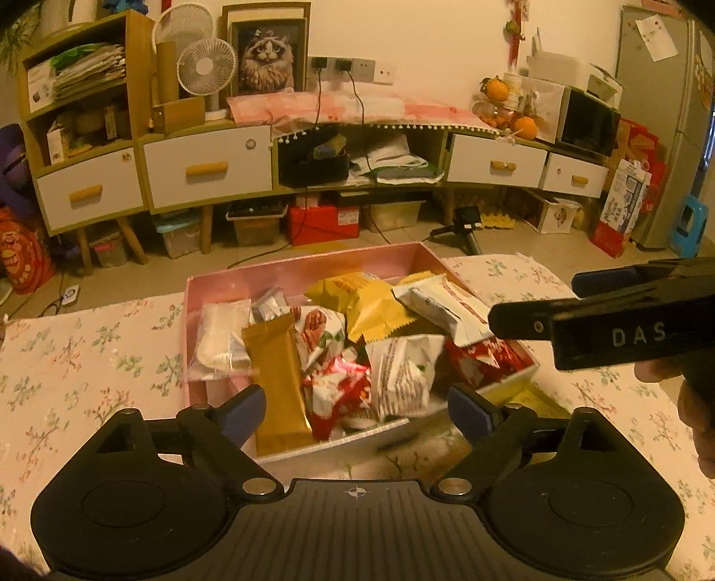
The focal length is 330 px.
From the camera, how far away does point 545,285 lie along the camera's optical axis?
1.349 feet

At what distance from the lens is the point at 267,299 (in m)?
0.31

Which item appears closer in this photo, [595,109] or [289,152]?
[289,152]

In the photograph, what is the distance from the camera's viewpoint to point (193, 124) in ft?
2.41

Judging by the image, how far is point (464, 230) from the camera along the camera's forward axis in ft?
3.41

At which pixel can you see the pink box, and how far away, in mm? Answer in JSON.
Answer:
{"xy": [286, 270], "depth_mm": 327}

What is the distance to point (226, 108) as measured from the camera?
2.805ft

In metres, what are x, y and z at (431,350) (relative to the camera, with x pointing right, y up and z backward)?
(0.051, -0.028, -0.230)

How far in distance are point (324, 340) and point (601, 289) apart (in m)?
0.20

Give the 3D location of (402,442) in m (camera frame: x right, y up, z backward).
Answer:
(0.029, -0.089, -0.210)

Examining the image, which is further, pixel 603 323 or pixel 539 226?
pixel 539 226

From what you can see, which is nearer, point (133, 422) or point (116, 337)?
point (133, 422)

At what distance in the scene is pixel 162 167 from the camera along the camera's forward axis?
75.0 cm

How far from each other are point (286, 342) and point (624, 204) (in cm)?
162.3

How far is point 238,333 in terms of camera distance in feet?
0.77

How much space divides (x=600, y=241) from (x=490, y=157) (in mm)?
795

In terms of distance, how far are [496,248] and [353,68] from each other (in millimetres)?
850

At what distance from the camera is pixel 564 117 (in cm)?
96.2
